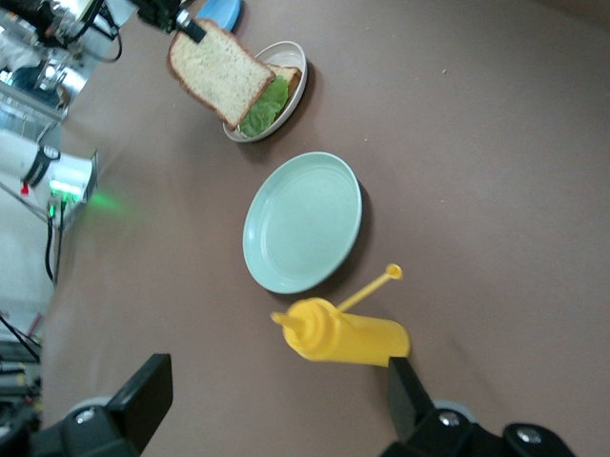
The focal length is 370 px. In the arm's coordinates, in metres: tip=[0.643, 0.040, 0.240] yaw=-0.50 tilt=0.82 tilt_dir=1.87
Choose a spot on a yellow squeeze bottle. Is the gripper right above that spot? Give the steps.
Yellow squeeze bottle: at (320, 332)
Where the gripper would land: (452, 374)
Gap right in the image: about -0.049 m
Gap up in the image: about 0.029 m
Image right, in the arm's axes = (cos(yaw), sin(yaw)) = (cos(-0.50), sin(-0.50)) = (0.878, -0.479)
Image up, in the arm's axes = (-sin(yaw), cos(yaw)) = (0.479, 0.878)
Move = gap right * image right + gap up * image up = -0.049 * (0.878, -0.479) + 0.029 * (0.479, 0.878) = (-0.029, 0.049) m
New position = tip + move = (0.643, 0.040) + (-0.029, 0.049) = (0.614, 0.089) m
Length of the move = sqrt((-0.029)^2 + 0.049^2) = 0.057 m
Lined up (within 0.02 m)? 0.057 >= 0.02, so no
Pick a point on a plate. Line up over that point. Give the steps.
Plate: at (303, 218)
Where the gripper would land: (452, 374)
Gap right in the image: about -0.167 m
Gap up in the image: about 0.210 m
Image right, in the arm's axes = (cos(yaw), sin(yaw)) = (cos(-0.50), sin(-0.50)) = (0.878, -0.479)
Image up, in the arm's axes = (-sin(yaw), cos(yaw)) = (0.479, 0.878)
Move = gap right * image right + gap up * image up = -0.167 * (0.878, -0.479) + 0.210 * (0.479, 0.878) = (-0.046, 0.264) m
New position = tip + move = (0.643, 0.040) + (-0.046, 0.264) = (0.597, 0.304) m
Length of the move = sqrt((-0.046)^2 + 0.264^2) = 0.268 m
Lined up before the move (within 0.02 m)? 0.268 >= 0.02, so no
